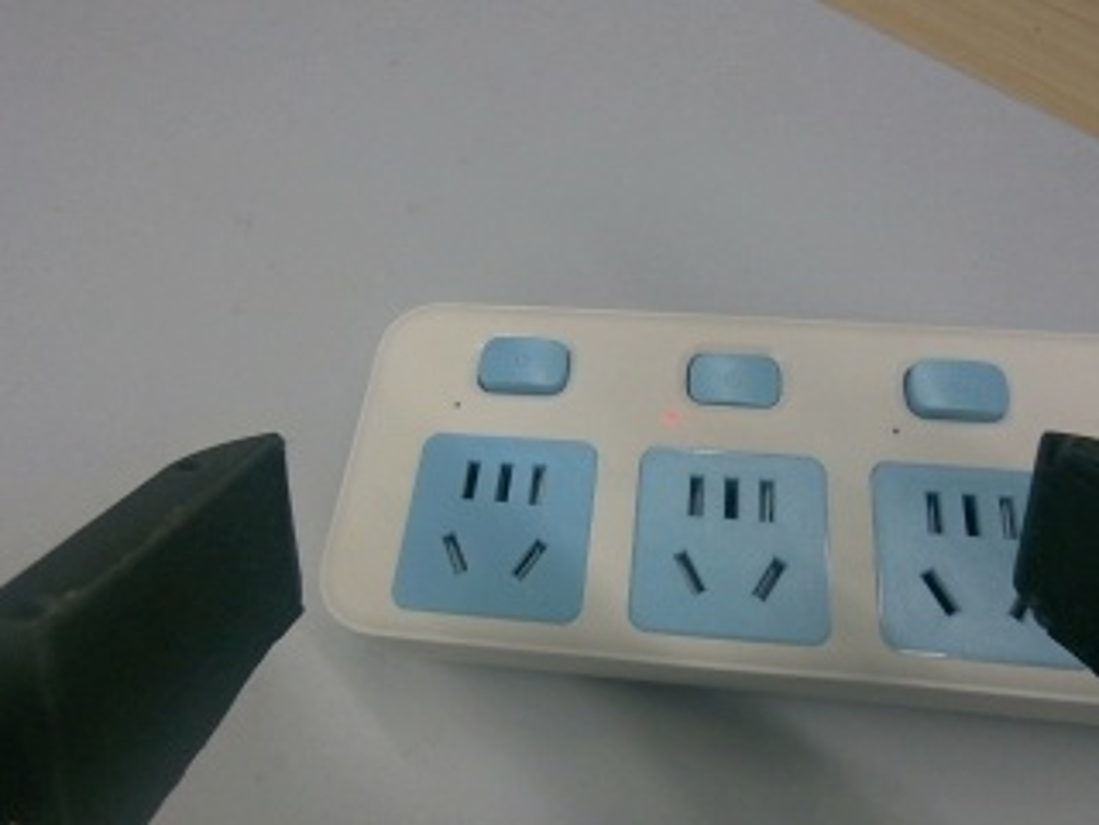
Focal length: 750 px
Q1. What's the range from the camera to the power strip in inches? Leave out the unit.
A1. 5.4

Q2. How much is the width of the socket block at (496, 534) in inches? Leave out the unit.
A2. 1.3

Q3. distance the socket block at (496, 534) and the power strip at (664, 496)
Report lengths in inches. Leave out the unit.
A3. 1.2

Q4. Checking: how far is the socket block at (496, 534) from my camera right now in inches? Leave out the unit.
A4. 5.3

